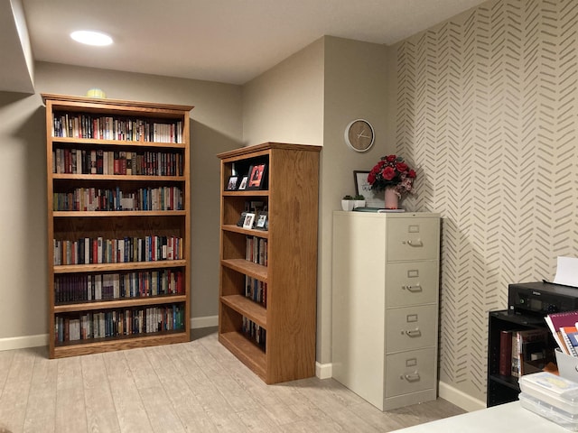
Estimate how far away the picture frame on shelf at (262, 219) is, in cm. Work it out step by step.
Endpoints: (264, 210), (264, 230)
True size ≈ 15.0 cm
Size in the image = 230 − 210 = 20 px
Focal length ≈ 480 px
Distance = focal length × true size ÷ size in the image = 480 × 15.0 ÷ 20 = 360.0 cm
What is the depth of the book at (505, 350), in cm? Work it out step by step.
Endpoints: (506, 330), (505, 376)
True size ≈ 22.1 cm
Size in the image = √((506 − 505)² + (376 − 330)²) = 46 px
Distance = focal length × true size ÷ size in the image = 480 × 22.1 ÷ 46 = 230.6 cm
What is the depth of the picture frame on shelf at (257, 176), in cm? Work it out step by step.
Endpoints: (257, 163), (257, 189)
True size ≈ 19.9 cm
Size in the image = 189 − 163 = 26 px
Distance = focal length × true size ÷ size in the image = 480 × 19.9 ÷ 26 = 367.4 cm
